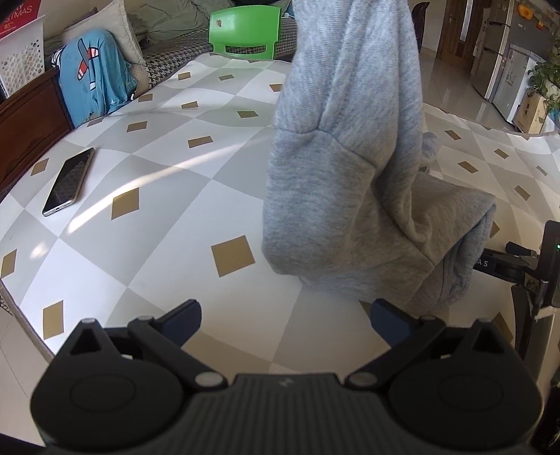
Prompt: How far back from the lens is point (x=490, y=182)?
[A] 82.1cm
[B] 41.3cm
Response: [B]

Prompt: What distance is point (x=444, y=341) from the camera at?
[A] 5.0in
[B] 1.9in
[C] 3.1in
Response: [C]

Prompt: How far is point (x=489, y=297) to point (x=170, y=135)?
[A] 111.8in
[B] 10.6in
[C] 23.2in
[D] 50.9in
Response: [C]

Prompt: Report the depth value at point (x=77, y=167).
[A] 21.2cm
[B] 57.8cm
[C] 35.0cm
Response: [C]

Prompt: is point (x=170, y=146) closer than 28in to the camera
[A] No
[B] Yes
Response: [B]

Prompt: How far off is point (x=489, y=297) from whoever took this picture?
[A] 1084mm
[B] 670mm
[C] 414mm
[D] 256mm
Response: [D]

